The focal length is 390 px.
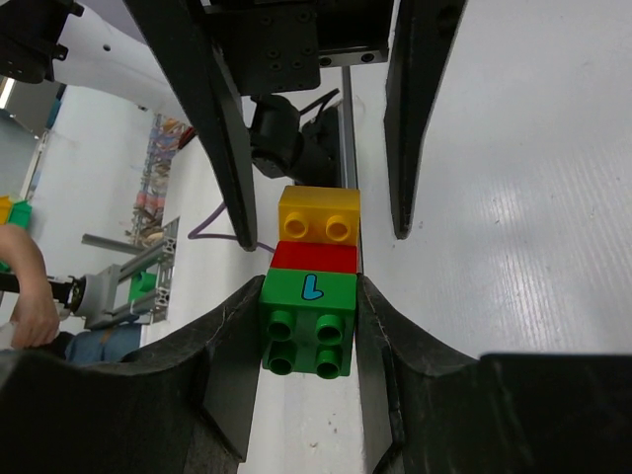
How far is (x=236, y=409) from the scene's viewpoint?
3.76 inches

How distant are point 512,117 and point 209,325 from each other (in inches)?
15.53

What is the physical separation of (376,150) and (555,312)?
0.291 meters

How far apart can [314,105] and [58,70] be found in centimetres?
35.4

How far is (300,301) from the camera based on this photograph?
0.406 ft

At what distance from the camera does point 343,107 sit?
58.0 cm

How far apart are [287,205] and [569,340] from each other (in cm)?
27.5

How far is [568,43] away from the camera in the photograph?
37.1 cm

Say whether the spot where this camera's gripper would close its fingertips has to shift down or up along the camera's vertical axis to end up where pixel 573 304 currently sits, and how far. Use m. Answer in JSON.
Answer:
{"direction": "down", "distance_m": 0.037}

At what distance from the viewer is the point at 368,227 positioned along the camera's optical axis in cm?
48.5

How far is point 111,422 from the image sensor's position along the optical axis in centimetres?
4.7

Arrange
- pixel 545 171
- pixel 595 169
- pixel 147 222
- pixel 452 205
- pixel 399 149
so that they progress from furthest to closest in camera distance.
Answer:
pixel 147 222
pixel 452 205
pixel 545 171
pixel 595 169
pixel 399 149

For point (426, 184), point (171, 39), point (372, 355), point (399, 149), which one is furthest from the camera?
point (426, 184)

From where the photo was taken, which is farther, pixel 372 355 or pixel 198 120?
pixel 198 120

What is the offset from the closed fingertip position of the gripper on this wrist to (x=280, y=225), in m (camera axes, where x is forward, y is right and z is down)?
(0.001, -0.011, -0.022)

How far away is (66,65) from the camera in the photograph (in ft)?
1.183

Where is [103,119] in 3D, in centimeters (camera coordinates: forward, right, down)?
(236.5, -135.8, -70.8)

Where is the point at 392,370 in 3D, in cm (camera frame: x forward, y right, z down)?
(6.1, 1.1, 2.1)

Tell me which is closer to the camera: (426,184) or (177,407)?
(177,407)

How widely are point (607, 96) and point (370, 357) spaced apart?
14.77 inches

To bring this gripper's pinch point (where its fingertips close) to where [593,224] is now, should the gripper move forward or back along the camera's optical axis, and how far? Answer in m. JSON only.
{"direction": "forward", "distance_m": 0.164}

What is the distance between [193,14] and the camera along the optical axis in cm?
11.8

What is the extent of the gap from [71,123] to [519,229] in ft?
8.630

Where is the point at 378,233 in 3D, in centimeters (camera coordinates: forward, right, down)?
(47.1, 6.6, -0.2)

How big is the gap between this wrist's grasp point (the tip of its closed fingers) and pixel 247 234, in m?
0.033

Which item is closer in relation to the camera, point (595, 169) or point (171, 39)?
point (171, 39)

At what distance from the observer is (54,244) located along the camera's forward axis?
200.5 centimetres
